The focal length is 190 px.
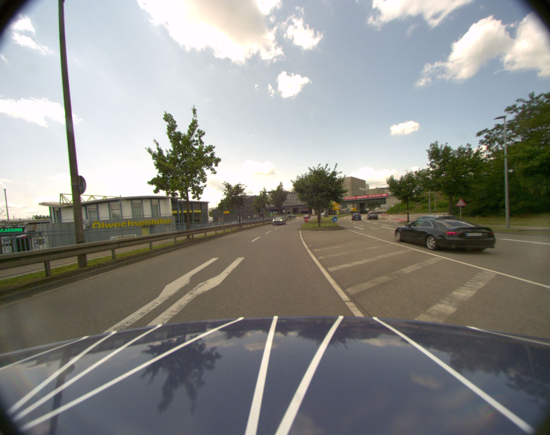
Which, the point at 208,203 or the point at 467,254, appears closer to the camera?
the point at 467,254

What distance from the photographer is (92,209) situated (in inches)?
954

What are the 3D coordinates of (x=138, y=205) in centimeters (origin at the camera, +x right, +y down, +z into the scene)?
(-1900, -193, 2658)

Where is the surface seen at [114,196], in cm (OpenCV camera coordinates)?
(-2408, -339, 2868)

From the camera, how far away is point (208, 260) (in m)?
7.84

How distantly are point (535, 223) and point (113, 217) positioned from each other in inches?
1710

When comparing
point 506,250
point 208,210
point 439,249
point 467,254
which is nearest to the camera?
point 506,250

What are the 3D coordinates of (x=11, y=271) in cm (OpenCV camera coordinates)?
(-582, 114, 425)

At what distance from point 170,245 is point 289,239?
7.74 metres

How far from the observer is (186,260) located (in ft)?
25.9

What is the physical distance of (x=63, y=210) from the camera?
2417 cm

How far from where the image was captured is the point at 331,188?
20.5m

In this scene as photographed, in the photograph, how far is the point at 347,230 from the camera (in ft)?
65.5

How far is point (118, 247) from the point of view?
7.14 meters

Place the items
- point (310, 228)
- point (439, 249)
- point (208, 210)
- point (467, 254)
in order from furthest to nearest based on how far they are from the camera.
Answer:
1. point (208, 210)
2. point (310, 228)
3. point (439, 249)
4. point (467, 254)

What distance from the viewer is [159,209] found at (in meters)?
28.9

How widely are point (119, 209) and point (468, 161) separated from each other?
130ft

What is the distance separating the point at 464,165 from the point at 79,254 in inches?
1101

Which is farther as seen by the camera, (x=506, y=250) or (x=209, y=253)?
(x=209, y=253)

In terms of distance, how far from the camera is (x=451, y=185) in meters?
19.5

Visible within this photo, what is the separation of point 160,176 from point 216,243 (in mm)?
5385

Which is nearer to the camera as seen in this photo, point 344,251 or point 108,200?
point 344,251

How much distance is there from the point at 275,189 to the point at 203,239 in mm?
36837
